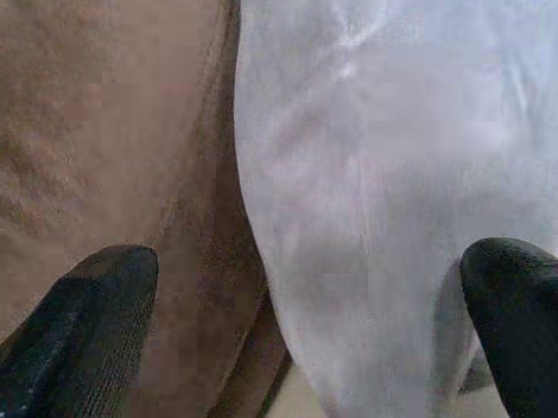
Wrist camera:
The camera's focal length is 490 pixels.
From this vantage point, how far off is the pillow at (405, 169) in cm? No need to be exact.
The pillow at (405, 169) has a depth from the camera of 11cm.
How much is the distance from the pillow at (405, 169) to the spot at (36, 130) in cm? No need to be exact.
The pillow at (405, 169) and the spot at (36, 130) are 14cm apart.
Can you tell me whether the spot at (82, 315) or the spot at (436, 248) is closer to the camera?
Of the spot at (82, 315) and the spot at (436, 248), the lower depth value goes to the spot at (82, 315).
